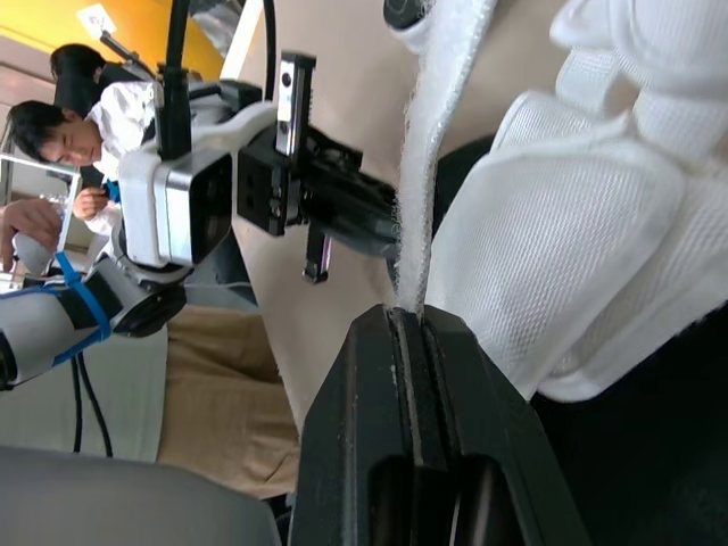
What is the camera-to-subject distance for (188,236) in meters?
0.197

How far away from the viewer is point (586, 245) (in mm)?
112

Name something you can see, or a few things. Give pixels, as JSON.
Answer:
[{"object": "white strap", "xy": [438, 135]}]

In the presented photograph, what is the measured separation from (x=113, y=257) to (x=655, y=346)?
0.363 m

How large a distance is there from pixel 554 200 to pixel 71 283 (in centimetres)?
35.5

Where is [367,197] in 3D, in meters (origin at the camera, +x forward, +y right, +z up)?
(0.208, 0.001, 0.036)

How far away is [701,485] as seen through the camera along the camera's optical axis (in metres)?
0.123

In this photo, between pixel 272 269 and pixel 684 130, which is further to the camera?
pixel 272 269

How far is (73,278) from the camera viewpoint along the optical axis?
0.344 m

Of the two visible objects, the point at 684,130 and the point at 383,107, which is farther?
the point at 383,107

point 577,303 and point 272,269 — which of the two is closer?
point 577,303

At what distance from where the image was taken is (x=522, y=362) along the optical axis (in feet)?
0.379

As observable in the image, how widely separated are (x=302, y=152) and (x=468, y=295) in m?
0.121

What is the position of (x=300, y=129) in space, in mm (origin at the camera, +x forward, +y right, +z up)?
(210, -30, 68)

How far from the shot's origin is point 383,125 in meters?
0.295

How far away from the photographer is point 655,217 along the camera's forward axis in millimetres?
105

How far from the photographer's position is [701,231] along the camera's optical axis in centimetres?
10.4

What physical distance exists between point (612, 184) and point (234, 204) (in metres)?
0.178
